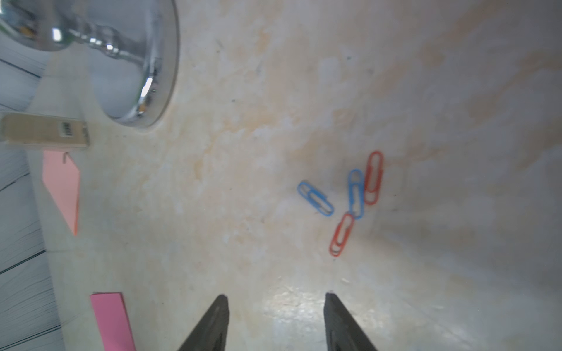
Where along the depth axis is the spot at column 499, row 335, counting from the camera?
The depth is 9.0 cm.
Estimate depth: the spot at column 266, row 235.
Estimated at 15.2 cm.
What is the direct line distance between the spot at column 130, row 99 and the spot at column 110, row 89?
About 4.2 cm apart.
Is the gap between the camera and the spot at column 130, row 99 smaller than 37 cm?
yes
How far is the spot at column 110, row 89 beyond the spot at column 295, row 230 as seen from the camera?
by 7.1 cm
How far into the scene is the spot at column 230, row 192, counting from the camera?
The camera is 16.8 cm from the spot at column 230, row 192.
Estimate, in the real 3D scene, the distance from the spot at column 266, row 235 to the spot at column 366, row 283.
It comes to 7.3 cm.
